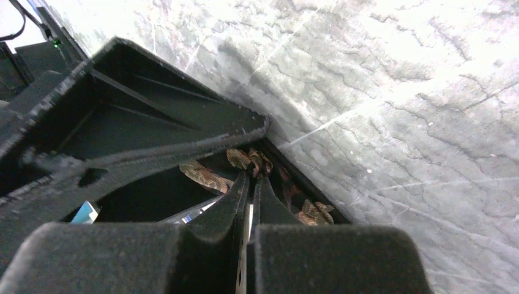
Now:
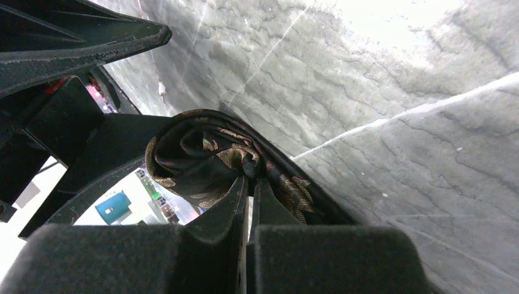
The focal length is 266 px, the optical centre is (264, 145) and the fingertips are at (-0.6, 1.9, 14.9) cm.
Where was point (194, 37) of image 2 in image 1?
[205, 31]
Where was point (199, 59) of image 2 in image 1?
[206, 52]
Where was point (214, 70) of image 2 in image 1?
[221, 62]
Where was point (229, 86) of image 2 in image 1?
[234, 77]
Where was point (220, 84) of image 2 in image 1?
[225, 75]
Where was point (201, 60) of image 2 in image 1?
[208, 53]
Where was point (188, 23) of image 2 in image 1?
[201, 18]
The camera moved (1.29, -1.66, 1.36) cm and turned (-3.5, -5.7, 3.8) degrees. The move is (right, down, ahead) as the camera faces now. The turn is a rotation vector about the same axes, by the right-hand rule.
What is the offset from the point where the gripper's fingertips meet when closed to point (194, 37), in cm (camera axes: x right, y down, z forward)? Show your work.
Same point in image 1: (205, 31)
Lens distortion: small
Without the rotation = (205, 31) rotated by (3.5, 5.7, -3.8) degrees = (223, 17)
Shift in x = 223 - 194 = 29 px
Pixels from centre = 223 - 264 = -41 px
Depth = (focal length * move right - pixels from centre * move ahead) / shift = (266 * 1.29 - (-41) * 1.36) / 29 = (343.14 - (-55.76)) / 29 = 398.9 / 29 = 13.8 cm
Right of the camera = (x - centre x) * depth / focal length = (194 - 264) * 13.8 / 266 = -3.6 cm
Down from the camera = (y - centre y) * depth / focal length = (37 - 145) * 13.8 / 266 = -5.6 cm
Offset = (right, down, depth) - fingertips = (-3.6, -5.6, 13.8) - (-0.6, 1.9, 14.9) = (-3.0, -7.5, -1.1) cm
Between the fingers? no
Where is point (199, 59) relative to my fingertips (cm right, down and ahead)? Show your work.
Same point in image 1: (206, 52)
Lens distortion: small
Without the rotation = (206, 52) rotated by (3.5, 5.7, -3.8) degrees = (226, 38)
Shift in x = 226 - 199 = 27 px
Pixels from centre = 226 - 264 = -38 px
Depth = (focal length * move right - pixels from centre * move ahead) / shift = (266 * 1.29 - (-38) * 1.36) / 27 = (343.14 - (-51.68)) / 27 = 394.82 / 27 = 14.6 cm
Right of the camera = (x - centre x) * depth / focal length = (199 - 264) * 14.6 / 266 = -3.6 cm
Down from the camera = (y - centre y) * depth / focal length = (59 - 145) * 14.6 / 266 = -4.7 cm
Offset = (right, down, depth) - fingertips = (-3.6, -4.7, 14.6) - (-0.6, 1.9, 14.9) = (-3.0, -6.6, -0.3) cm
Between the fingers? no
